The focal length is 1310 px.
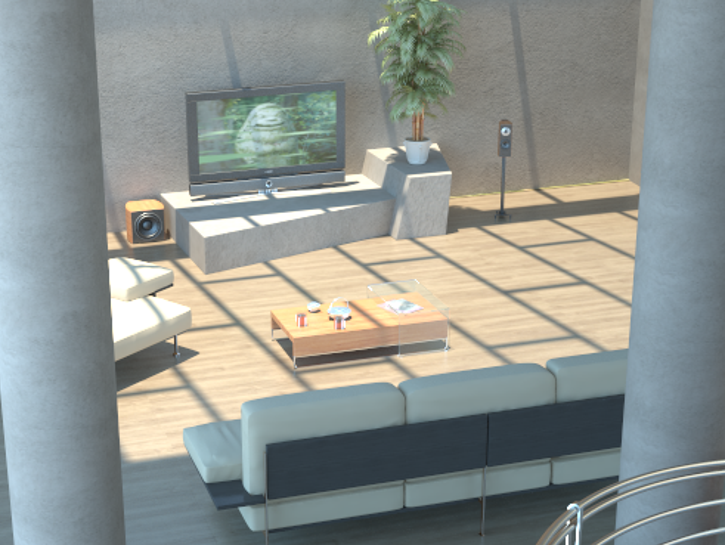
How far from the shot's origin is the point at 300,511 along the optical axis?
23.1 feet

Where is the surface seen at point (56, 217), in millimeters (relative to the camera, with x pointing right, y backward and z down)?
(-921, -3881, -165)

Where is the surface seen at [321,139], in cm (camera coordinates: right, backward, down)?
(-41, -1282, -130)

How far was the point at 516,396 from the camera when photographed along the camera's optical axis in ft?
23.8

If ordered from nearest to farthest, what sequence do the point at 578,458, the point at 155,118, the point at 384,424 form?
the point at 384,424, the point at 578,458, the point at 155,118

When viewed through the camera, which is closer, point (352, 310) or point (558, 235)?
point (352, 310)

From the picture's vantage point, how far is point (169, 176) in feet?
42.0

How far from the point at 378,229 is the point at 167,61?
2596mm

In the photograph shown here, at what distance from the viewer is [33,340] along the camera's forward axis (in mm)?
3995

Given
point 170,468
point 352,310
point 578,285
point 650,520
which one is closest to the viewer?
point 650,520

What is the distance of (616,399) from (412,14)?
19.8 ft

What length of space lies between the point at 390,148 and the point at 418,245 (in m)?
1.52

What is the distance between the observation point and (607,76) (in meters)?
14.1

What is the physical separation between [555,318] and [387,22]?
3.98m

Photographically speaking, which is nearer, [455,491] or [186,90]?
[455,491]

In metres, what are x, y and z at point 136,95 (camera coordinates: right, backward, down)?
(-2.17, -12.45, -1.71)

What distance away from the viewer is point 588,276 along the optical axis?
11582 millimetres

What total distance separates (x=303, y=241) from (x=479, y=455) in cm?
521

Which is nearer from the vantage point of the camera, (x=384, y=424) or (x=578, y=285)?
(x=384, y=424)

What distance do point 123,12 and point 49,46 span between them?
873 centimetres

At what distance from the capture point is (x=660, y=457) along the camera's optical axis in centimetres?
502

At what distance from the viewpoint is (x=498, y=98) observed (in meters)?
13.8

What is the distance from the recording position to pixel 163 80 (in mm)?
12499
